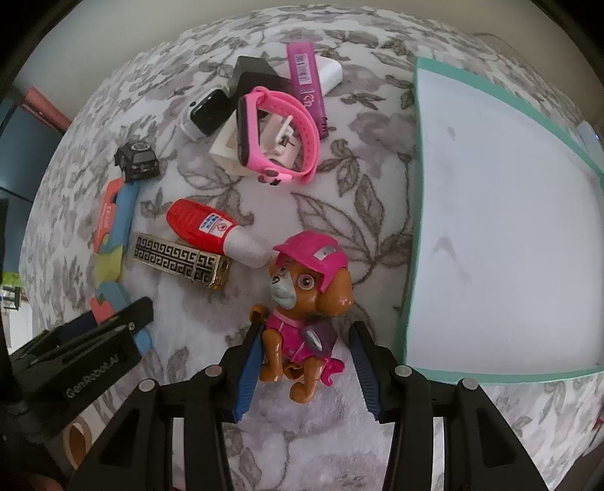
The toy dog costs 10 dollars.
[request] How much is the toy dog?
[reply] 10 dollars
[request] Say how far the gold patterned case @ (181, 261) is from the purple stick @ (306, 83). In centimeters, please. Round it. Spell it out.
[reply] Fifteen centimetres
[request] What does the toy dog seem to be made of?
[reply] It seems to be made of hard plastic.
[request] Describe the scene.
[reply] A black robot gripper reaches over a table covered with a grey floral cloth. A toy dog dressed in pink sits between its jaws, with small items such as a bottle, a patterned case and a pink wristband nearby. A large white panel with a teal edge lies on the right.
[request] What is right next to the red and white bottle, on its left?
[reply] A gold and black patterned case
